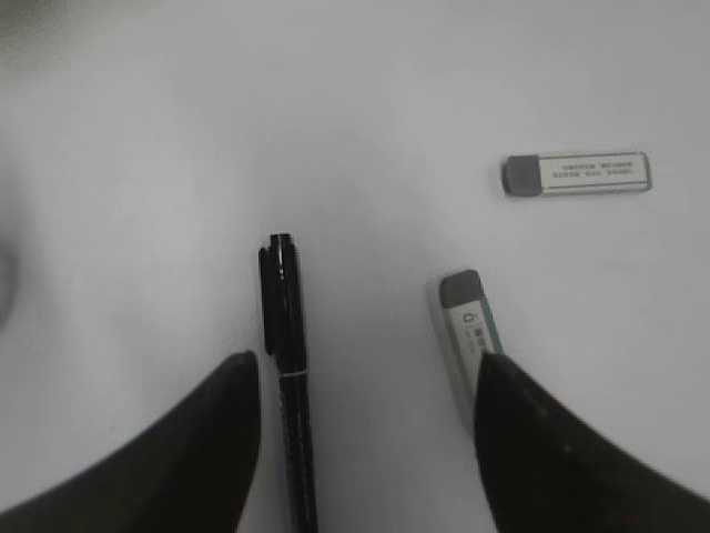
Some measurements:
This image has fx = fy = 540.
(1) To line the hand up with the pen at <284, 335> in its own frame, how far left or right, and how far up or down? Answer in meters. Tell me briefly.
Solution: Go 0.028 meters left and 0.023 meters down.
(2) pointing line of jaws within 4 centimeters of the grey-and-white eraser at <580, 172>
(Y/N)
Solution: N.
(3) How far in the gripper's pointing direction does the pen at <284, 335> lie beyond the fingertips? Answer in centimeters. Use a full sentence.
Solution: The along-axis distance from the fingertips to the pen at <284, 335> works out to 6.9 centimeters.
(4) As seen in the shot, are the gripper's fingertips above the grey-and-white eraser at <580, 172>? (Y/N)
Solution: N.
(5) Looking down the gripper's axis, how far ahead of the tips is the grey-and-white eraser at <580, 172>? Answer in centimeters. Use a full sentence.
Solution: Moving straight along its axis, the tool tip reaches the level of the grey-and-white eraser at <580, 172> after 10.8 centimeters.
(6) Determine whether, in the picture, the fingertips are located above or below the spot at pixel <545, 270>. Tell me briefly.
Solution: The fingertips appear below the spot at pixel <545, 270> in the picture.
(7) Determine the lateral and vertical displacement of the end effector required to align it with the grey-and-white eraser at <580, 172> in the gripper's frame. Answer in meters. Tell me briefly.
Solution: Shift 0.083 meters right and 0.027 meters up.
